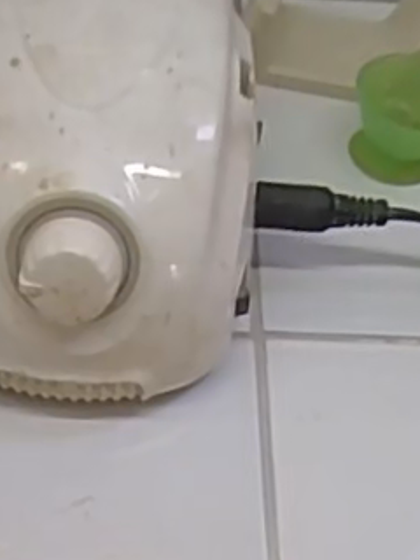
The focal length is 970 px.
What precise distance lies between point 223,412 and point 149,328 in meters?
0.05

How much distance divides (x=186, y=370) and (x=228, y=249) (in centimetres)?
3.9

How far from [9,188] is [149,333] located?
58mm

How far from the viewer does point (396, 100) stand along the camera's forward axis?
399mm

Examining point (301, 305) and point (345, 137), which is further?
point (345, 137)

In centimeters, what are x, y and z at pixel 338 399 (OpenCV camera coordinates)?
(4.3, 4.0, 32.6)

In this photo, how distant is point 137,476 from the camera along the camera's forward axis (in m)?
0.30

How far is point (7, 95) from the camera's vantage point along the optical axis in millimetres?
287

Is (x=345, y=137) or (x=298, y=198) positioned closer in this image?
(x=298, y=198)

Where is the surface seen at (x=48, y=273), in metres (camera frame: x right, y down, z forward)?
(-0.044, -0.002, 0.265)

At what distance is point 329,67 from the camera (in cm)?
42.6

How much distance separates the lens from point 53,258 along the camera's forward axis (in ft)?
0.86

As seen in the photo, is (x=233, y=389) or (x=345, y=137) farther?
(x=345, y=137)

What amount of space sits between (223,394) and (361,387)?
0.05 metres

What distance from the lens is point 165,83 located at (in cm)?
29.5

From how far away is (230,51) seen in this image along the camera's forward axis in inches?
12.41

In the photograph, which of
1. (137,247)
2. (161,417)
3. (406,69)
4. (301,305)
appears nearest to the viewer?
(137,247)

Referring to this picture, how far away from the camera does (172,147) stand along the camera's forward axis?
0.941 ft

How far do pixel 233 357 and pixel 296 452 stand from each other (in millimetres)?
40

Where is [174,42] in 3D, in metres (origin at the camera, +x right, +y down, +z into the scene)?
(-0.011, -0.070, 0.303)

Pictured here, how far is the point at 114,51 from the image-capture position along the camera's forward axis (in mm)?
296

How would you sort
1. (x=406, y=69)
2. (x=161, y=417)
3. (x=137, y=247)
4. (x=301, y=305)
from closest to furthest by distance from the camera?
(x=137, y=247)
(x=161, y=417)
(x=301, y=305)
(x=406, y=69)
